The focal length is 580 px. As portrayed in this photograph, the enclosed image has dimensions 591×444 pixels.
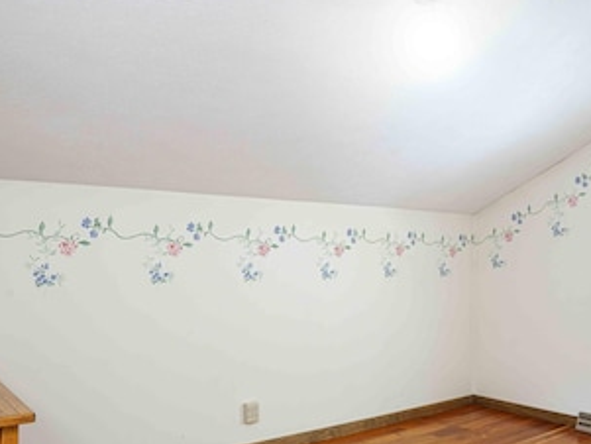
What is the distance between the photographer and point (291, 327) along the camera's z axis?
349 cm

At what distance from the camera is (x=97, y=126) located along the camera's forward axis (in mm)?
2552

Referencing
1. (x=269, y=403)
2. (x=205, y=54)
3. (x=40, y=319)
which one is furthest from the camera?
(x=269, y=403)

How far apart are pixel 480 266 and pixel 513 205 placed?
55cm

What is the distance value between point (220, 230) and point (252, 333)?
2.00 ft

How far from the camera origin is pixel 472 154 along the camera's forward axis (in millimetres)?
3520

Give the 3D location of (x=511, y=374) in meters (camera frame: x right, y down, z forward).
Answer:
(1.62, 1.14, 4.10)

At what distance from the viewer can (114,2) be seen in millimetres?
2013

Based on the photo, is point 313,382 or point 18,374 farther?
point 313,382

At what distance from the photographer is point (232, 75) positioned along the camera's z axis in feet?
8.01

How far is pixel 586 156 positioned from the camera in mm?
3757

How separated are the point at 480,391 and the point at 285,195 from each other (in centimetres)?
230

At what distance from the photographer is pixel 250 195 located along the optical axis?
3.38 metres

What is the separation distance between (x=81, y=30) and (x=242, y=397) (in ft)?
6.69

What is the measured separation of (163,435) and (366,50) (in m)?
2.12

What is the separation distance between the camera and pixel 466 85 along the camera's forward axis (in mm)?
2828

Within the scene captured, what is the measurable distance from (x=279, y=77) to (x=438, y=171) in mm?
1507

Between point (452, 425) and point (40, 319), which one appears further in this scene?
point (452, 425)

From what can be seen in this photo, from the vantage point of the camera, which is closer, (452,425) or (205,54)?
(205,54)

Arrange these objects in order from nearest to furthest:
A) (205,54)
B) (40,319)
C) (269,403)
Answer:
(205,54), (40,319), (269,403)

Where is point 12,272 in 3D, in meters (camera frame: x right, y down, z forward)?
(-1.25, 0.24, 2.74)

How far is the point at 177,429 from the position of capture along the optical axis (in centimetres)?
304

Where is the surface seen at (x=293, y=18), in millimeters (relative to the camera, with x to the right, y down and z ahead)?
(5, -724, 2232)
